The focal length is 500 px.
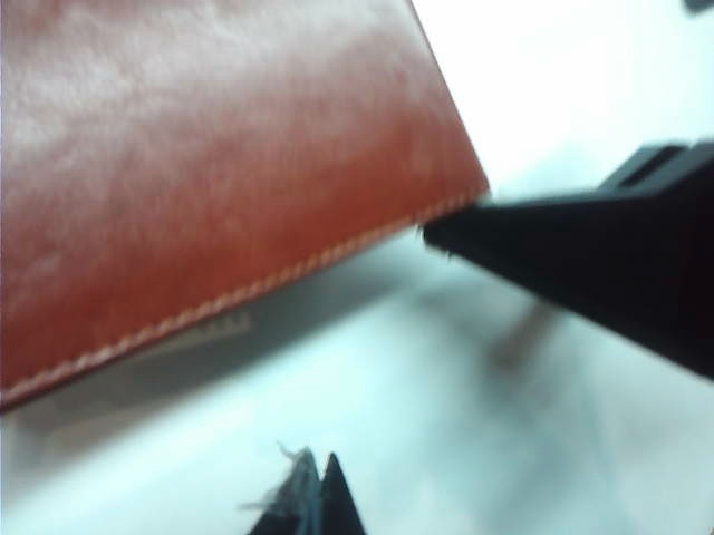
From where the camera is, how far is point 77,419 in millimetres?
133

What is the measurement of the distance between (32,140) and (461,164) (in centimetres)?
10.1

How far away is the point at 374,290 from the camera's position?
0.184 metres

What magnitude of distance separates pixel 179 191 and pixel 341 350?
0.090 meters

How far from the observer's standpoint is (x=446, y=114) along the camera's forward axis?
14.3 cm

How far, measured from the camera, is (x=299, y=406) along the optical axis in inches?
6.48

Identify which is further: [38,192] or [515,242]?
[515,242]

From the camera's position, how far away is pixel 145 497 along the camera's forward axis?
13.9cm

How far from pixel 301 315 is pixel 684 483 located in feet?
0.758

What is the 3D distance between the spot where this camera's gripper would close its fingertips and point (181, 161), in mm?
67

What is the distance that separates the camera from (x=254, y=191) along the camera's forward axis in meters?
0.109

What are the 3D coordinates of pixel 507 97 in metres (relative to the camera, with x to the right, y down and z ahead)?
(0.064, -0.079, 0.233)

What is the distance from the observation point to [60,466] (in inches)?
5.14

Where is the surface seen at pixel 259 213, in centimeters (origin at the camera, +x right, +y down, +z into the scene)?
(-2.3, -1.2, 10.9)

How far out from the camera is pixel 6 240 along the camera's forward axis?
8.7 centimetres

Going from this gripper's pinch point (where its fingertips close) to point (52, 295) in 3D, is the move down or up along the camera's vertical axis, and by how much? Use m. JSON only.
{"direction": "up", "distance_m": 0.033}

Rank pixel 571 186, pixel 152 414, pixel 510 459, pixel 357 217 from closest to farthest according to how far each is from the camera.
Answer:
pixel 357 217 → pixel 152 414 → pixel 510 459 → pixel 571 186

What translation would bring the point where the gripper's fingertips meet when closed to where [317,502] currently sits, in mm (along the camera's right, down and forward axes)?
(1, 3, -6)

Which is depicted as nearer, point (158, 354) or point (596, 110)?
point (158, 354)

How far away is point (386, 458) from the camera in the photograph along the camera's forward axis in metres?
0.178

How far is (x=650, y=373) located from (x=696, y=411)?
0.148ft

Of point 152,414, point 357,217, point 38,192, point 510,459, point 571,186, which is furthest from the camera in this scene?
point 571,186

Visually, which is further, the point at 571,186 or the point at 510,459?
the point at 571,186

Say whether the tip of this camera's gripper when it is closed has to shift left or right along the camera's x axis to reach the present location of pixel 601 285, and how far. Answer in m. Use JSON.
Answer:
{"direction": "right", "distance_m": 0.070}

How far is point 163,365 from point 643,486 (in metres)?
0.231

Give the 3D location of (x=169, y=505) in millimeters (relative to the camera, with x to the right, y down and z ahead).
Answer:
(-55, 66, 142)

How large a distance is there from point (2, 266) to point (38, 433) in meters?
0.064
